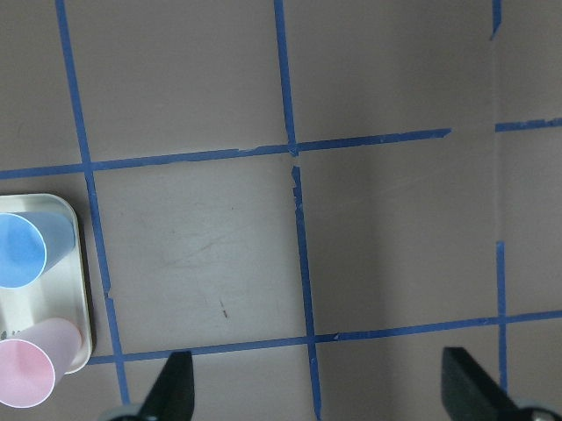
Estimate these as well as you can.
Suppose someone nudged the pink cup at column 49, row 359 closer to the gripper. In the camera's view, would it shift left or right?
Right.
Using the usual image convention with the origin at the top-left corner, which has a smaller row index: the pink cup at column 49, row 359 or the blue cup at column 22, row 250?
The blue cup.
